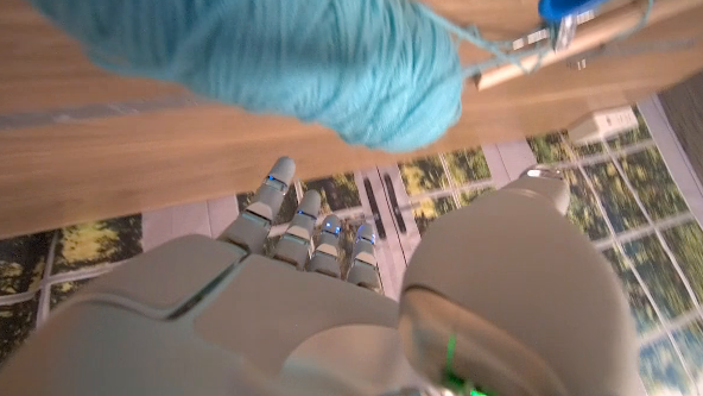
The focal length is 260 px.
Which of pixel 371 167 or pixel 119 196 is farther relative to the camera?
pixel 371 167

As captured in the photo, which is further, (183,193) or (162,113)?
(183,193)

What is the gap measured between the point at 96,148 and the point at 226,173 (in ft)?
0.49

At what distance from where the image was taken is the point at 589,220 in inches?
24.77

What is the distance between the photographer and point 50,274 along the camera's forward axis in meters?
0.42

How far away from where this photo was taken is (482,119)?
495mm

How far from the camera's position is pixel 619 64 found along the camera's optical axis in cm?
44.4

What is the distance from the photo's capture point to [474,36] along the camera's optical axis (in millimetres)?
284

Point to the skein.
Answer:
(297, 58)

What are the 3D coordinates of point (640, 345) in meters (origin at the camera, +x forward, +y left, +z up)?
(0.540, -0.628, -0.295)

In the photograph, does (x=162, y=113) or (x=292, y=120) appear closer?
(x=162, y=113)

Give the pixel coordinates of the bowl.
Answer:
(583, 0)

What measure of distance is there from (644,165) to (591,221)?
0.919 feet

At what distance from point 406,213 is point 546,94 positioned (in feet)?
1.04

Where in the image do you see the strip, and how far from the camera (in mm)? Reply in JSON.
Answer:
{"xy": [575, 48], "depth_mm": 320}

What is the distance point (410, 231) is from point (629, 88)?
56.0 cm

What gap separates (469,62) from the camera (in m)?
0.32

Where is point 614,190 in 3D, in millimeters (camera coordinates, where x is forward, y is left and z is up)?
(672, -692, 17)

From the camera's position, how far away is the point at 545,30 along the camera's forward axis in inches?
11.99

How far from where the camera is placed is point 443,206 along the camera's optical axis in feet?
1.87
